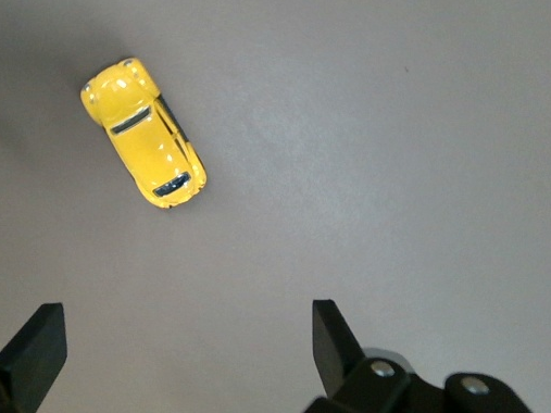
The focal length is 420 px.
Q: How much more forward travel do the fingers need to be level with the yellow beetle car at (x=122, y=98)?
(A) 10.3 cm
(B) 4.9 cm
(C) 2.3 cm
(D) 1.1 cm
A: A
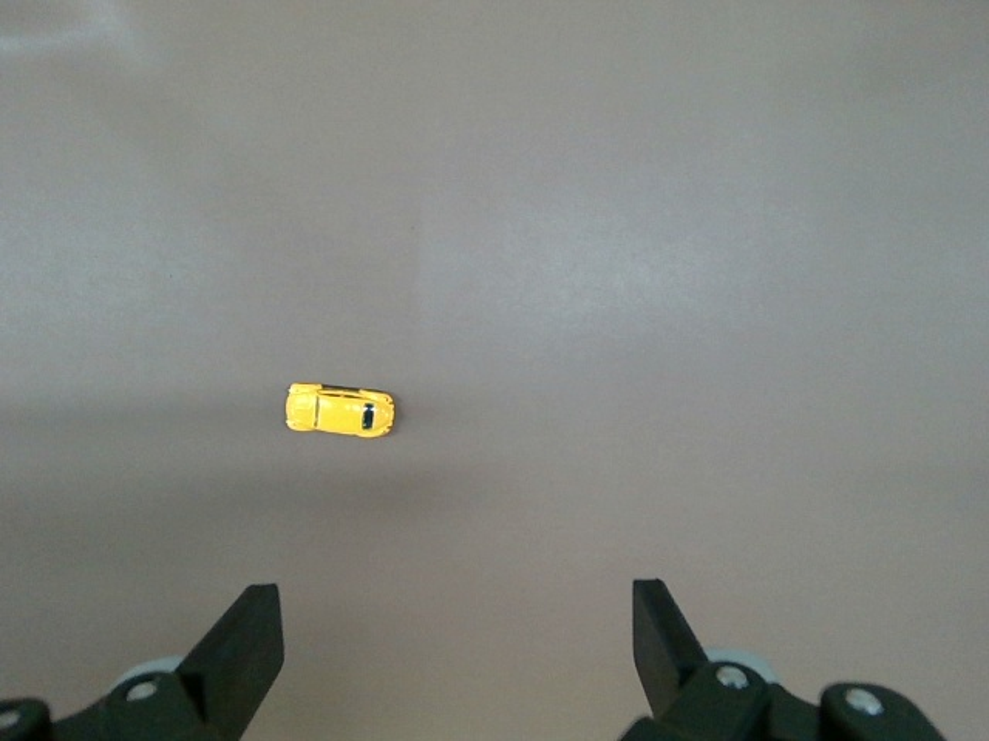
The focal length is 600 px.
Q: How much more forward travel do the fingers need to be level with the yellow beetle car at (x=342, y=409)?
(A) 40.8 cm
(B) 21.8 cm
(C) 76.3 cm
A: A
